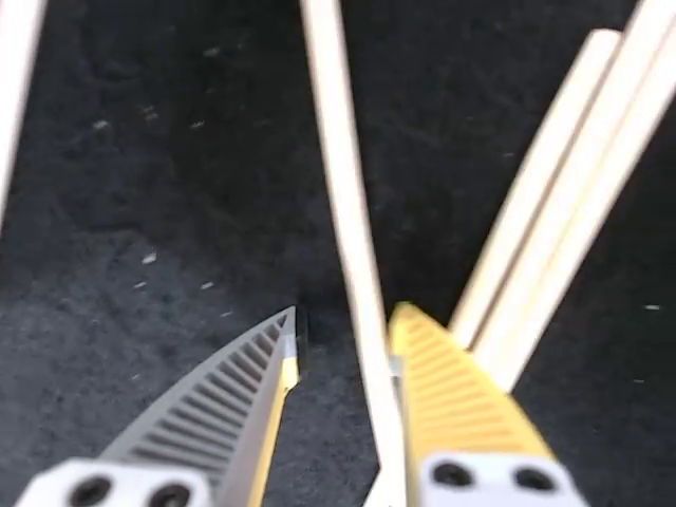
How far away does point <582, 105> sit from the point where this was shot? Use a full sentence.
=> In camera coordinates, point <582, 105> has a depth of 9.0 cm.
Tell me the distance from the camera to the single chopstick located at <338, 160>. Use a full sentence.
=> Seen from the camera, the single chopstick located at <338, 160> lies at a depth of 9.7 cm.
Need depth of point <502, 343> from the camera. Use a full sentence.
=> Along the camera's viewing axis, point <502, 343> is 11.4 cm out.
What's the depth of point <75, 389> in this frame? Use a full sentence.
=> From where the picture was taken, point <75, 389> is about 12.9 cm away.
In this picture, how far from the camera is point <15, 206>? Use a full sentence.
=> In this image, the depth of point <15, 206> is roughly 10.6 cm.
Are the camera and point <616, 208> separated by more than 13 cm?
=> No
How far apart, point to point, are the single chopstick located at <338, 160> and point <502, 343>? Use a full sentence.
=> The single chopstick located at <338, 160> and point <502, 343> sit about 5.9 cm from each other.
